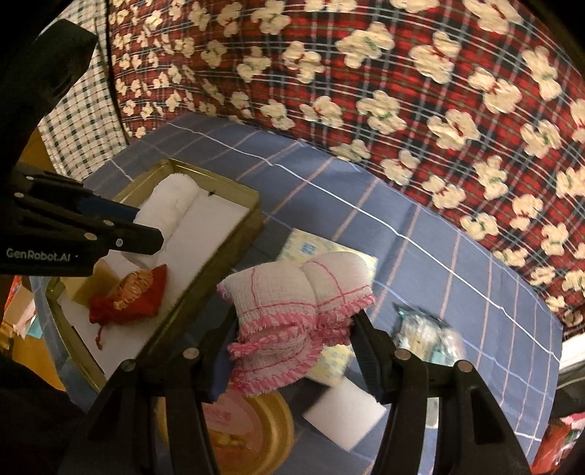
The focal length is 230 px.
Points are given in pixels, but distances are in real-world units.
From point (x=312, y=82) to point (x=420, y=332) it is 0.383 m.
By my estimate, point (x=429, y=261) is 0.288 m from the camera.
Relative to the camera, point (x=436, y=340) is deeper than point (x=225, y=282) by 0.073 m.
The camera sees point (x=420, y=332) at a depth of 0.204 m.
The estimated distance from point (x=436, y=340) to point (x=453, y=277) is 0.133 m.
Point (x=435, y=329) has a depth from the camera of 0.199 m.
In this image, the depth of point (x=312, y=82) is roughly 0.286 m.
